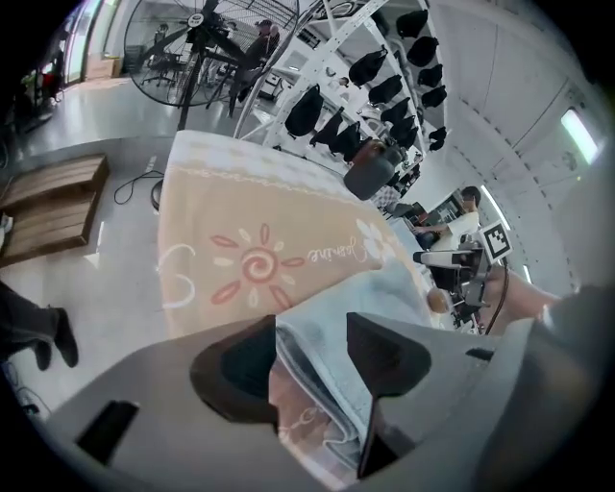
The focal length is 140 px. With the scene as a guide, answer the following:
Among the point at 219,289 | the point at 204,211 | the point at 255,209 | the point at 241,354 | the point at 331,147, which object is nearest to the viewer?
the point at 241,354

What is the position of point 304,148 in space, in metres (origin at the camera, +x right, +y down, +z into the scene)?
(-0.035, -0.600, 0.816)

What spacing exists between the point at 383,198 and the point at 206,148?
2729 mm

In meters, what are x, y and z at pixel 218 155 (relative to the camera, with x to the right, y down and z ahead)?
(-0.168, -0.164, 0.217)

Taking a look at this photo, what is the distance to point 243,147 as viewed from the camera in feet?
0.916

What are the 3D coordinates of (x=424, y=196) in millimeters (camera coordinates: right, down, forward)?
(4251, -1755, 4425)

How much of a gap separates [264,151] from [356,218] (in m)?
0.305

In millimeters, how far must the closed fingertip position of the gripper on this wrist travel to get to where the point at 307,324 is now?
30

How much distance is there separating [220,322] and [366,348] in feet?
0.368

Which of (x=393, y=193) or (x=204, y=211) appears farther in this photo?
(x=393, y=193)

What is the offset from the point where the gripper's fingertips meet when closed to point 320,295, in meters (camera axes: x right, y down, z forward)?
(0.004, 0.005, 0.048)

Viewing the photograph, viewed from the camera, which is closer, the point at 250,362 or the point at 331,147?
the point at 250,362

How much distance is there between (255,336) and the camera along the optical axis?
66 millimetres

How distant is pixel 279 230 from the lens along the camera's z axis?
0.666 ft

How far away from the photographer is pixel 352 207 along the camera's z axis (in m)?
0.430

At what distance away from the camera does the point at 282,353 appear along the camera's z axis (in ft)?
0.358

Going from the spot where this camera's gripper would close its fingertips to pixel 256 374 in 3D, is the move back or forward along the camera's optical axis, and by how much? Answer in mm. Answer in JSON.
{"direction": "back", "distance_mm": 48}

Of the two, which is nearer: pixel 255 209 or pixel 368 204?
pixel 255 209

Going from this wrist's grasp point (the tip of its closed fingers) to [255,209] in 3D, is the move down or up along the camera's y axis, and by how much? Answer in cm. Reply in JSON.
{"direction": "up", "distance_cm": 10.4}

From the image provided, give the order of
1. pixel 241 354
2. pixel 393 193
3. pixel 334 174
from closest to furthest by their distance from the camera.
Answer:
1. pixel 241 354
2. pixel 334 174
3. pixel 393 193

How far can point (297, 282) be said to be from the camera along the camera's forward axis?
171 mm

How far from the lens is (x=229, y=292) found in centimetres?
12.0

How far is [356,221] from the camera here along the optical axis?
39.0 cm

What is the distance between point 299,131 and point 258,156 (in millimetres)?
532

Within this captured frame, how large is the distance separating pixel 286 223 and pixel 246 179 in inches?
4.21

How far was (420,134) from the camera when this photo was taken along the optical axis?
1.102 meters

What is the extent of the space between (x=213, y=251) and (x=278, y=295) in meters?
0.081
